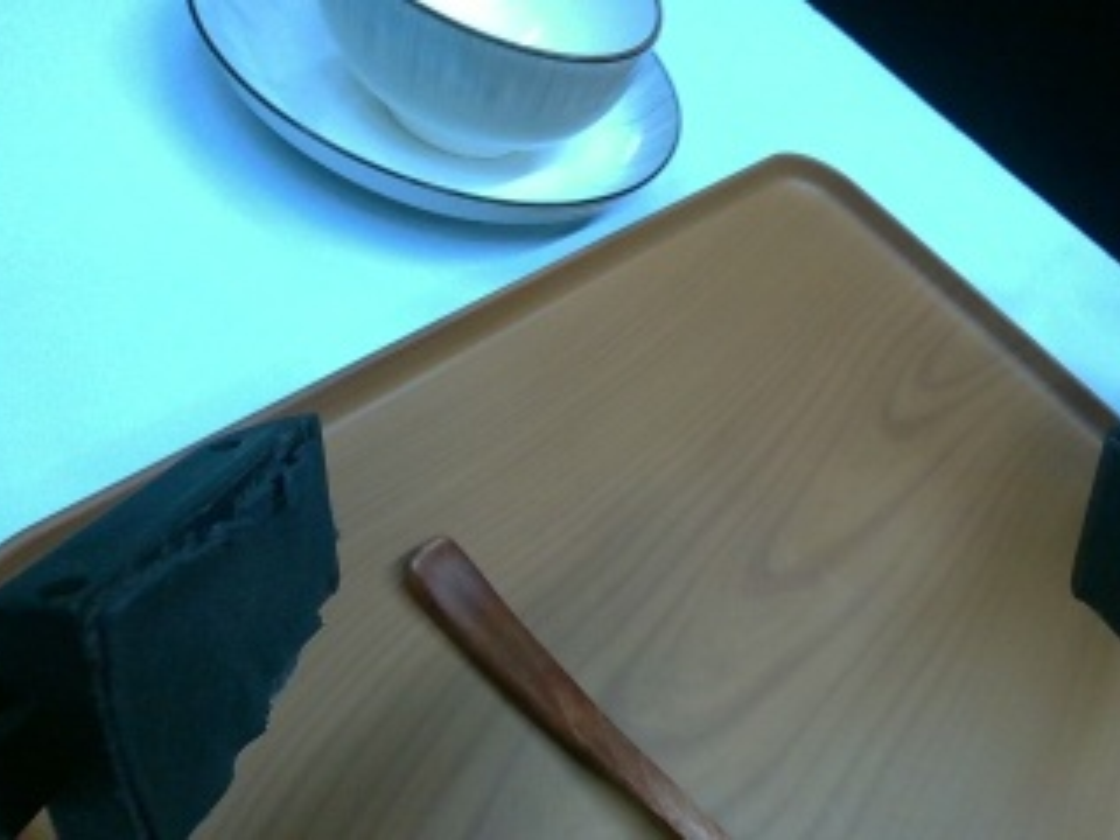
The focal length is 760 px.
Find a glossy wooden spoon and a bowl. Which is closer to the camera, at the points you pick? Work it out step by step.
Glossy wooden spoon: pixel (449, 586), depth ~ 18.8 cm
Bowl: pixel (495, 75), depth ~ 22.0 cm
Comparison: 18.8 < 22.0
Closer to the camera: glossy wooden spoon
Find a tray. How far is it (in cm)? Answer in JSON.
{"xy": [743, 446], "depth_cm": 25.9}
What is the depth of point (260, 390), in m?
0.20
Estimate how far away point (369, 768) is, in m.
0.16
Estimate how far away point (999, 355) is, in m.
0.35
